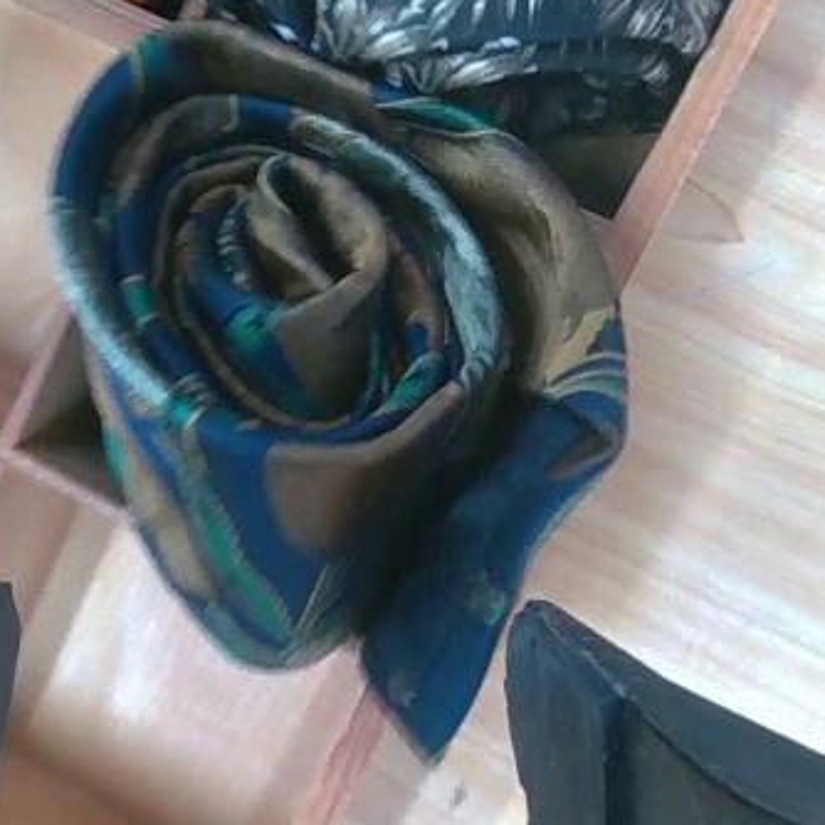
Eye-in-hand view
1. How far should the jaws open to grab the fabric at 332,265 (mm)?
about 84 mm
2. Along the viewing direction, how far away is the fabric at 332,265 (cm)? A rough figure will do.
about 16 cm
